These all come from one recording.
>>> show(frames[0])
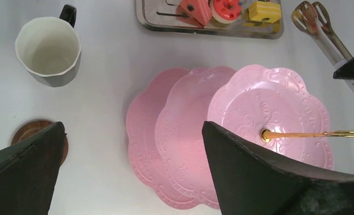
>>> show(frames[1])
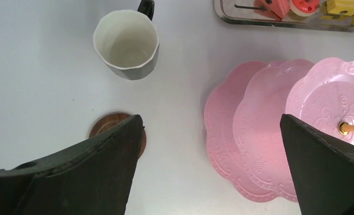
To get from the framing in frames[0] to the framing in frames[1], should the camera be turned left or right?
left
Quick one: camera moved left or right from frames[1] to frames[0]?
right
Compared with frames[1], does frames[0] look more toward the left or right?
right
